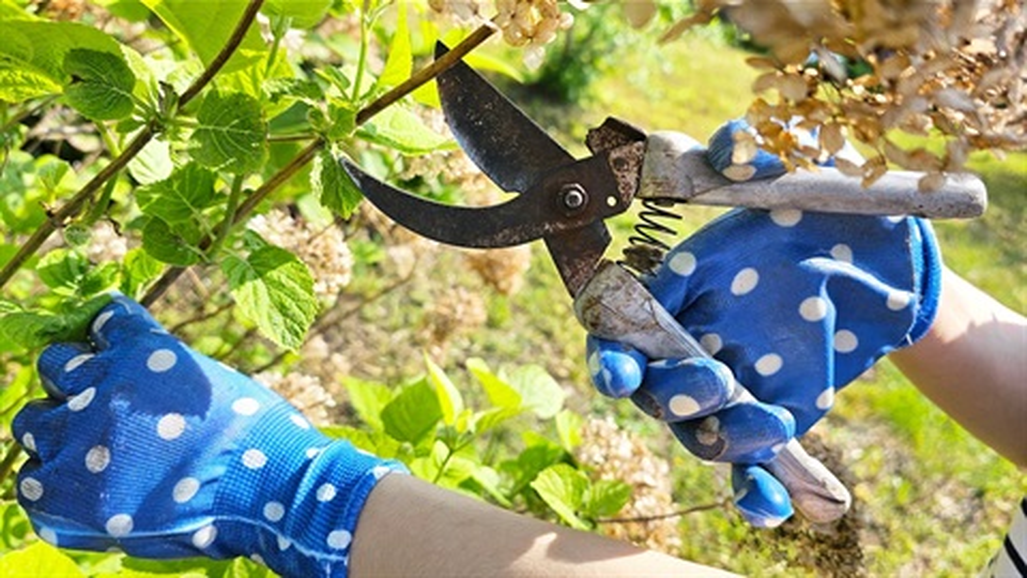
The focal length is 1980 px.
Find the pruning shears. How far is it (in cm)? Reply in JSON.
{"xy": [606, 195], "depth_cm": 63.5}
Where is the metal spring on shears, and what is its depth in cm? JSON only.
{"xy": [651, 236], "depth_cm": 66.3}
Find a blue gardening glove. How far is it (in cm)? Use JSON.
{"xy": [773, 324], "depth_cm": 66.0}
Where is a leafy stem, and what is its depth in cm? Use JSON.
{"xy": [322, 144], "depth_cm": 65.9}
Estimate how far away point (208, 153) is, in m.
0.636
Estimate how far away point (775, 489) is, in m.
0.649
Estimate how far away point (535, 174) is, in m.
0.639
